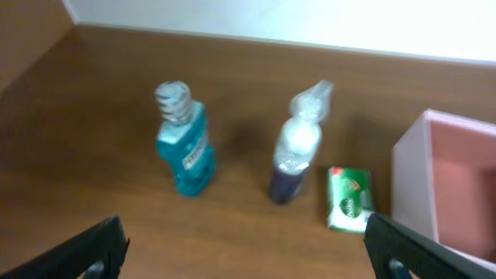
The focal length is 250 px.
Tracing a straight line with your finger from the green pack toward the teal bottle @ (184, 148), do you move left or right?
Answer:
Left.
Going straight to the green pack from the teal bottle @ (184, 148), does the wrist move toward the image's left or right side?
Answer:
Right.
